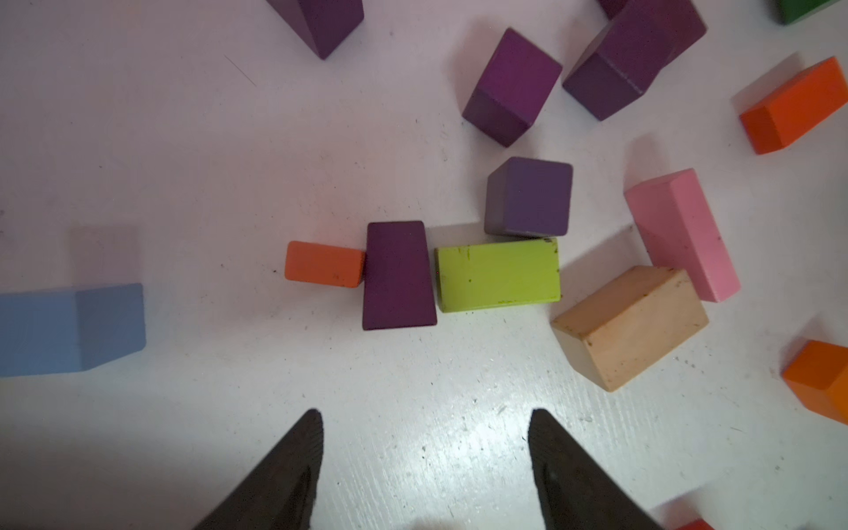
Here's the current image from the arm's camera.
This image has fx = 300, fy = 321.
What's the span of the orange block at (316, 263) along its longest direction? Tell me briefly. Probably 3.1 cm.
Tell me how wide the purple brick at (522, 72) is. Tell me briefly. About 2.9 cm, judging by the image.
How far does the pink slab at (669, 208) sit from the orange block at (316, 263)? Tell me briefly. 16.7 cm or so.
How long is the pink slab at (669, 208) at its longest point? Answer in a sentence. I'd put the pink slab at (669, 208) at 6.2 cm.
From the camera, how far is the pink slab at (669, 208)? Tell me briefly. Roughly 14.4 cm.
